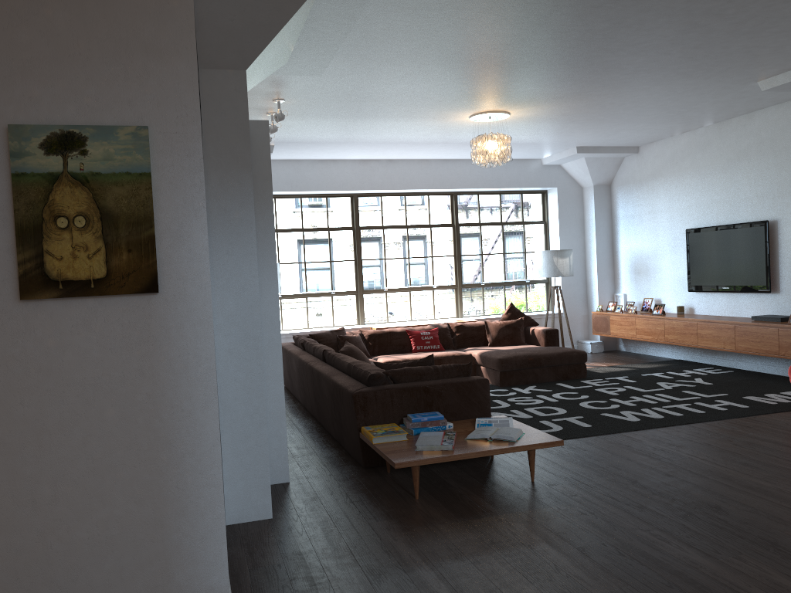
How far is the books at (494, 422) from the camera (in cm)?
482.3
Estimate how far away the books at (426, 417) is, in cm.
474.8
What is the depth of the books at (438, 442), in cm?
434.3
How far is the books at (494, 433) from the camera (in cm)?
445.0
